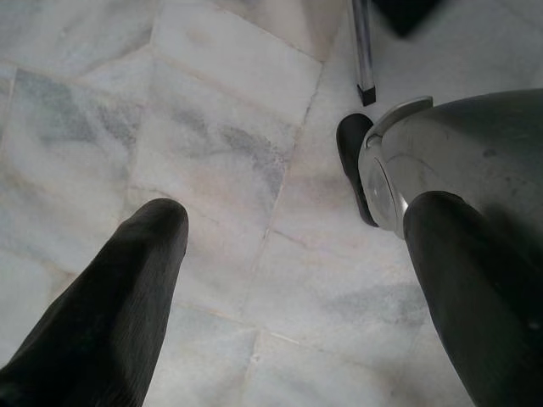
[request] Measure the surface at 8,167 to the surface at 313,70, straight line. Use cm. No need to be exact.
[reply] 58 cm.
[request] Find the depth of the surface at 123,91. Use cm. No need to be exact.
[reply] 58 cm.
[request] Would you say the surface at 81,138 sits under 30 cm away from the camera? (yes/no)
[reply] No.
[request] What distance separates the surface at 338,224 from the camera? Use cm. No need to be exact.
[reply] 59 cm.
[request] Please report the distance between the lens and the surface at 313,70. Use cm. No need to be exact.
[reply] 55 cm.
